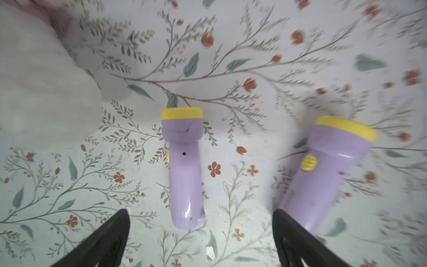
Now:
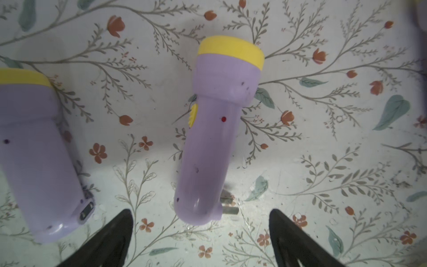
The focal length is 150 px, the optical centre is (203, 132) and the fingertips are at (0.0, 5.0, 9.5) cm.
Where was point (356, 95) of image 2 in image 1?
out of view
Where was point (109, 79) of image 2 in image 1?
[236, 119]
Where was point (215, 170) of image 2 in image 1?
[325, 208]
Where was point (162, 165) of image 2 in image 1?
[261, 190]
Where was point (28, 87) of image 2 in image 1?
[198, 120]
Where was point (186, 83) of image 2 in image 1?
[294, 134]
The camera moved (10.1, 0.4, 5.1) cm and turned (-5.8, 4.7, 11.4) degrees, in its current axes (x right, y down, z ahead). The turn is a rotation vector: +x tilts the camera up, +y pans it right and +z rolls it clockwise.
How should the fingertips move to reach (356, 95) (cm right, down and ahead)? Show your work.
Same point in image 1: out of view, so can't triangulate
Depth: about 12.4 cm
Right of the camera: about 12.8 cm
Down from the camera: about -2.9 cm
Offset = (right, down, depth) - fingertips = (12.8, -2.9, 12.4) - (0.0, 5.0, 9.5) = (12.8, -7.9, 2.9) cm
Between the fingers? no
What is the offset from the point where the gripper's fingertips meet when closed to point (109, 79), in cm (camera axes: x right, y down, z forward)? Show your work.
Same point in image 1: (236, 119)
Lens distortion: small
Corrected for the turn = (236, 119) rotated by (5.8, -4.7, -11.4) degrees = (219, 99)
Parallax in x = 219 - 109 = 110 px
Pixels from centre = 219 - 203 = 16 px
Depth = (focal length * move right - pixels from centre * move ahead) / parallax = (150 * 10.1 - 16 * 5.1) / 110 = (1515 - 81.6) / 110 = 1433.4 / 110 = 13.0 cm
Right of the camera: about -8.1 cm
Down from the camera: about -4.3 cm
Offset = (right, down, depth) - fingertips = (-8.1, -4.3, 13.0) - (0.0, 5.0, 9.5) = (-8.1, -9.3, 3.5) cm
Between the fingers? no
